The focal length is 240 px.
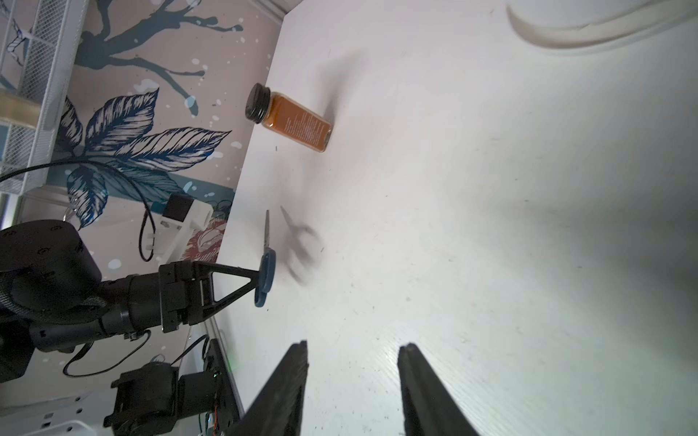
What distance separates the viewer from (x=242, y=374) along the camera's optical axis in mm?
388

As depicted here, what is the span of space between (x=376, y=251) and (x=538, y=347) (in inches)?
5.27

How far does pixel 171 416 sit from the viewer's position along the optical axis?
37.2 centimetres

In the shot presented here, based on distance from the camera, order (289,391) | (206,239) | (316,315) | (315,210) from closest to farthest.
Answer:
1. (289,391)
2. (316,315)
3. (315,210)
4. (206,239)

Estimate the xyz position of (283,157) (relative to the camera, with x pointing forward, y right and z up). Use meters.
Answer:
(0.434, -0.116, 0.097)

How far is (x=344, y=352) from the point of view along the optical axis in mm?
243

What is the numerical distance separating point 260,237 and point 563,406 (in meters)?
0.416

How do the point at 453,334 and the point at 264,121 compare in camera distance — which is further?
the point at 264,121

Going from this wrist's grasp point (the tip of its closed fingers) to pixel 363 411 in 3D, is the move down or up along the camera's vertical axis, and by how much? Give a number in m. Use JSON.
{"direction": "down", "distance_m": 0.108}

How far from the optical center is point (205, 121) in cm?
59.1

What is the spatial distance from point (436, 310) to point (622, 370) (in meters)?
0.094

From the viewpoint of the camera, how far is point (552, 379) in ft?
0.435

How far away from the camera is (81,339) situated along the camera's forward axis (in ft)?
0.789

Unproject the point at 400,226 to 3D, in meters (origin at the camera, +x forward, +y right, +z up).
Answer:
(0.224, 0.047, -0.009)

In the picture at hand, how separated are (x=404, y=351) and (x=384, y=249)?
0.483 ft

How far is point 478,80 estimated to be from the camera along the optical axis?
0.644 ft

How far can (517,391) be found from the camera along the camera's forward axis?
14.2 cm

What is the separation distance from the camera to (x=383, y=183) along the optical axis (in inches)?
9.80

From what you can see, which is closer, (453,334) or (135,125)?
(453,334)

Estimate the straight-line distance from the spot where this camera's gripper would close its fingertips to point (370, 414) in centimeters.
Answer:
15.7

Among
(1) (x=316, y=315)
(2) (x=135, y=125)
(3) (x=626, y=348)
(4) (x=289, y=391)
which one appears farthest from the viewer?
(2) (x=135, y=125)

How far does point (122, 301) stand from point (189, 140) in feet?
1.458

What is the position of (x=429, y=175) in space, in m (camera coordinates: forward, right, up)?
(0.213, 0.070, 0.033)

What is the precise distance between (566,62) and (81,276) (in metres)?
0.417

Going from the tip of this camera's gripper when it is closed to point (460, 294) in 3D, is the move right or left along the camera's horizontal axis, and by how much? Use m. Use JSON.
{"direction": "right", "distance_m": 0.079}

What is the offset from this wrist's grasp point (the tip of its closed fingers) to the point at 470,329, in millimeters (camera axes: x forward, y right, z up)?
(71, 82, -21)
